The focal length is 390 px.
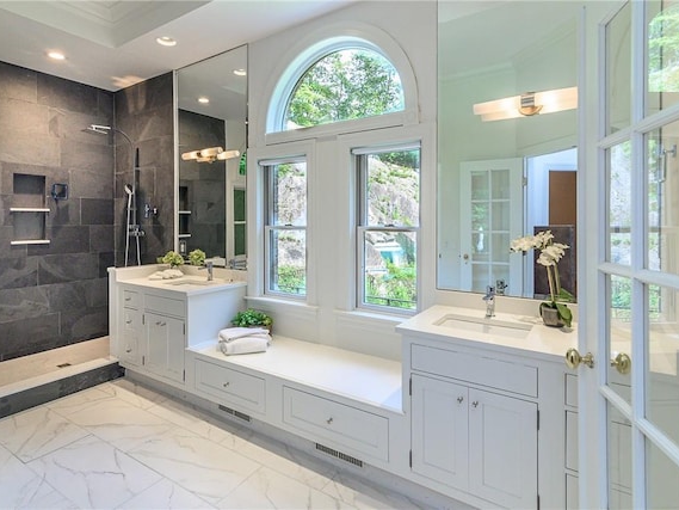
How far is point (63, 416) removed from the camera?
2.82 metres

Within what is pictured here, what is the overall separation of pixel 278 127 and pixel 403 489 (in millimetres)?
2714

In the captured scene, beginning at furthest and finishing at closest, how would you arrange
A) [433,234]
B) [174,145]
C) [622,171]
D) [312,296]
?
[174,145]
[312,296]
[433,234]
[622,171]

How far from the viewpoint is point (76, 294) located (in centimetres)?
418

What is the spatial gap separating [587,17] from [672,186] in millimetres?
723

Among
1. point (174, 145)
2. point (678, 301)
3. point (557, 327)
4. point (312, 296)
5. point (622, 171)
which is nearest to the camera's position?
point (678, 301)

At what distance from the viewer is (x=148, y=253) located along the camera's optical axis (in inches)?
163

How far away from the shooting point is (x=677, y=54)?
2.73 ft

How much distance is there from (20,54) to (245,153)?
7.19ft

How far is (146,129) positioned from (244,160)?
1471mm

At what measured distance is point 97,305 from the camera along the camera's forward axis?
4.36 metres

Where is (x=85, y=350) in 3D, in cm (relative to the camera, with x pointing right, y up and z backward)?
(-259, -97, -396)

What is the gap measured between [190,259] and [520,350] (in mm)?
3035

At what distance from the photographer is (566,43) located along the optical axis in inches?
83.0

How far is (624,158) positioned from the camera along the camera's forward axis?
42.2 inches

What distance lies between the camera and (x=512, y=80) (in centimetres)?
230

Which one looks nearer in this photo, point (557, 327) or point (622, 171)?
point (622, 171)

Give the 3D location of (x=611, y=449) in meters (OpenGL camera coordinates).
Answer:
(0.79, -0.56, -1.15)

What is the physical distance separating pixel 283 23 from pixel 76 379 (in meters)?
3.29

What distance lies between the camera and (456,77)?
2.41 meters

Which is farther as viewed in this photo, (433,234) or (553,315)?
(433,234)

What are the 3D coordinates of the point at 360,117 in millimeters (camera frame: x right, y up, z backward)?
(153, 985, -2821)

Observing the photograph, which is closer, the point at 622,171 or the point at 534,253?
the point at 622,171
